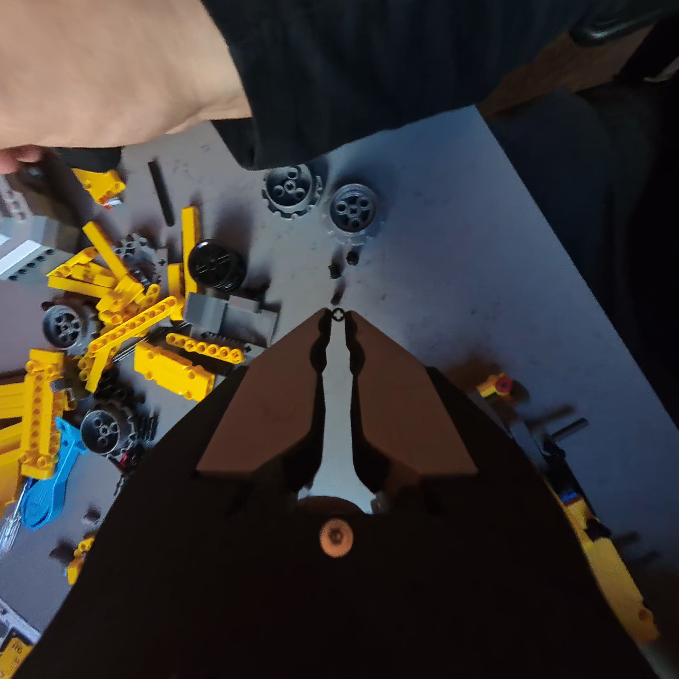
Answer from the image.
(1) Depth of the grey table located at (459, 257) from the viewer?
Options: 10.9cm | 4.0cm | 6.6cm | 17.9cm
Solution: 17.9cm
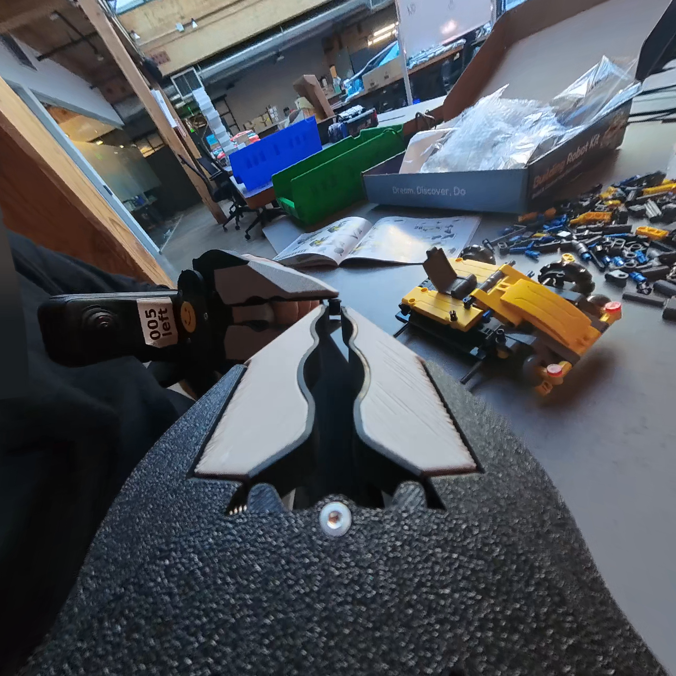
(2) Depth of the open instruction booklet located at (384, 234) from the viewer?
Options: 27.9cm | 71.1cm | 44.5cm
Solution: 44.5cm
